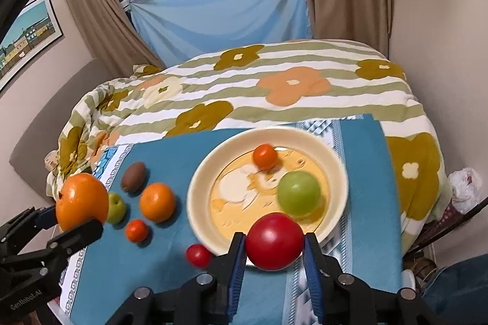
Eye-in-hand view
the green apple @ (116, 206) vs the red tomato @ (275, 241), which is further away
the green apple
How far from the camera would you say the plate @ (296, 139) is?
about 29.8 centimeters
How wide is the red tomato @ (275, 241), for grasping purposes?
about 3.2 centimeters
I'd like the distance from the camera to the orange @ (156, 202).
about 25.7 centimeters
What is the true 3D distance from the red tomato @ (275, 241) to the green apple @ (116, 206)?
about 31.2 centimeters
